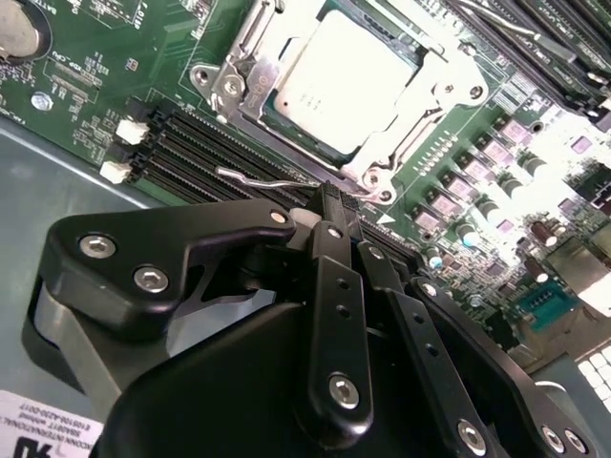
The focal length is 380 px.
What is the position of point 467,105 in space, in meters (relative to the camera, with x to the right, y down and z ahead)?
(0.066, -0.049, 0.152)

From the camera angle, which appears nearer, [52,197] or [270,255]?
[270,255]

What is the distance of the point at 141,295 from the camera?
0.221ft

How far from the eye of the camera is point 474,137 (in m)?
0.160

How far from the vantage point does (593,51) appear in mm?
137

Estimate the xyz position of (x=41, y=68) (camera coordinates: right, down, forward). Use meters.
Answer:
(-0.105, -0.063, 0.150)

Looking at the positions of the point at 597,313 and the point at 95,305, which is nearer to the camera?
the point at 95,305

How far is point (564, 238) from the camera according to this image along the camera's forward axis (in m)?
0.184

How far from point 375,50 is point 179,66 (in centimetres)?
7.6

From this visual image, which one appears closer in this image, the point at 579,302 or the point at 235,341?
the point at 235,341

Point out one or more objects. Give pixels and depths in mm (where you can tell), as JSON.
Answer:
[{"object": "thin wire locking lever", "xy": [231, 174]}, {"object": "cpu cover", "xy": [434, 92], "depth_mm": 146}]

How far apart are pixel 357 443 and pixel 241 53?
0.130 m

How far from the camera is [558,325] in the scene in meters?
0.192

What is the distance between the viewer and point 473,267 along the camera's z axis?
196mm

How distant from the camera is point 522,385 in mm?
90

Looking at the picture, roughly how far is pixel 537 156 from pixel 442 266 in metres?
0.068

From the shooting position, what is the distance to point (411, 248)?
190 millimetres
